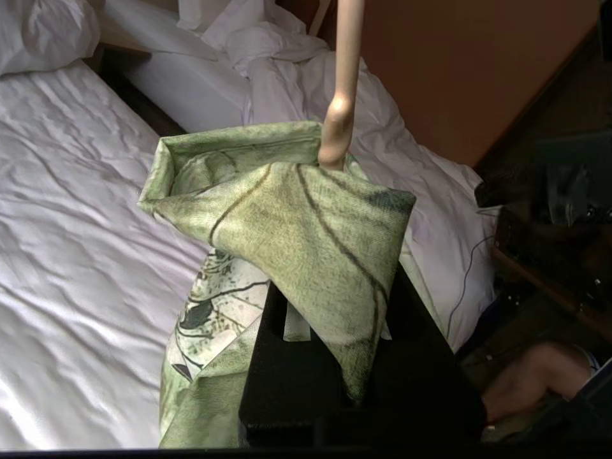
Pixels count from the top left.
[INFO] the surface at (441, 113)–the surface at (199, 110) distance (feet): 3.8
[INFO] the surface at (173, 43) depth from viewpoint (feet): 5.4
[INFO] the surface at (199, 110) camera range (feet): 5.3
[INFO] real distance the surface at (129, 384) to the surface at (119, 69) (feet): 5.6
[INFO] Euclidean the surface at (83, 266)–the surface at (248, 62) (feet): 4.3
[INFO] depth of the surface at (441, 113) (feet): 6.6
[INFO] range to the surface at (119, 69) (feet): 5.8
